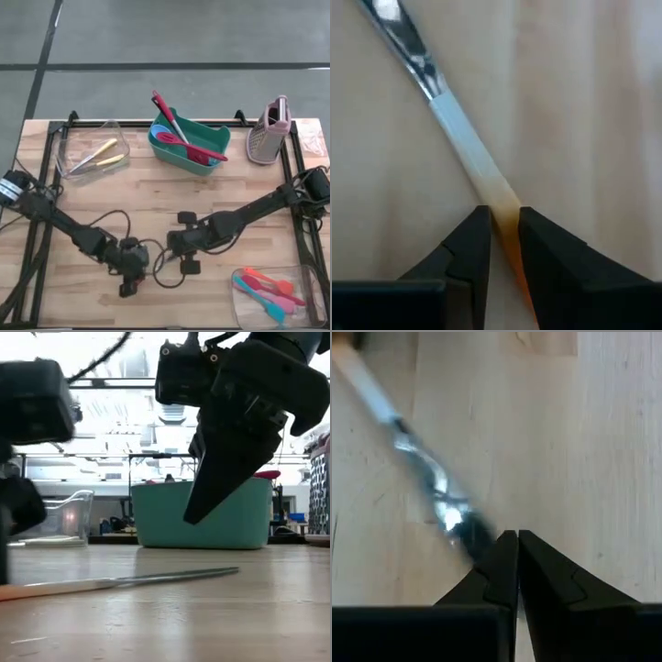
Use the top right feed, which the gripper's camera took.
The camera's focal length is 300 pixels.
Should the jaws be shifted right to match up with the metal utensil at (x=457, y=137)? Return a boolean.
False
